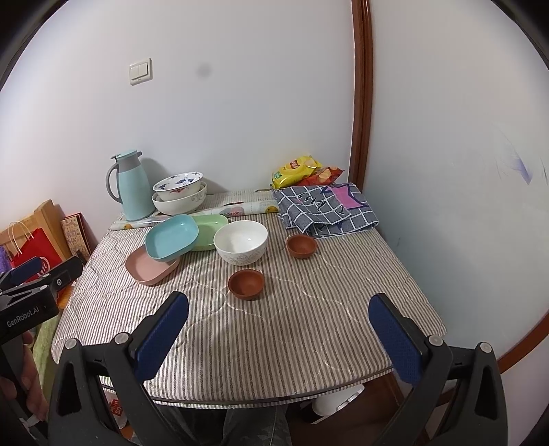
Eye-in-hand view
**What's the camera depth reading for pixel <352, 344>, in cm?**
31.4

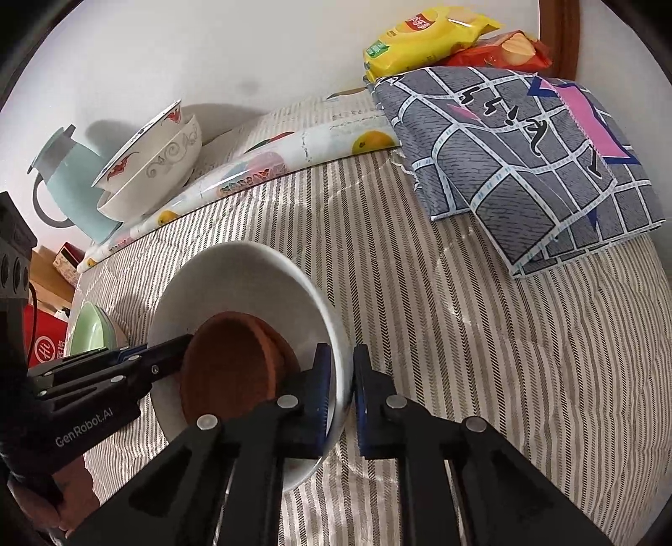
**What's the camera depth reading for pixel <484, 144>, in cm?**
11.6

